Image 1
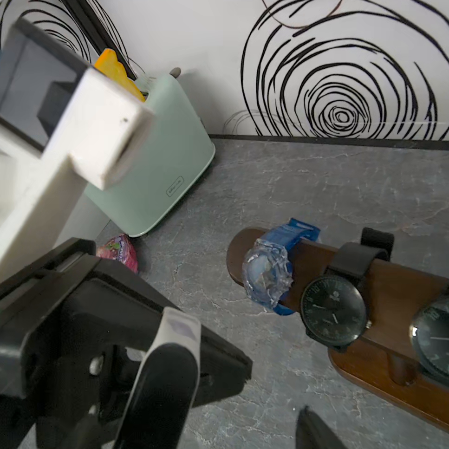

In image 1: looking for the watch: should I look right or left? left
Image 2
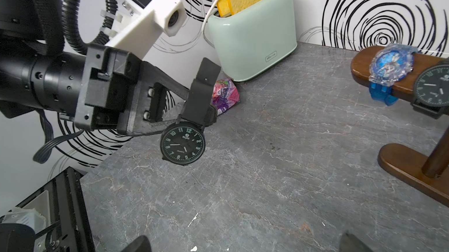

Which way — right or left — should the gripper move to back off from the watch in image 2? left
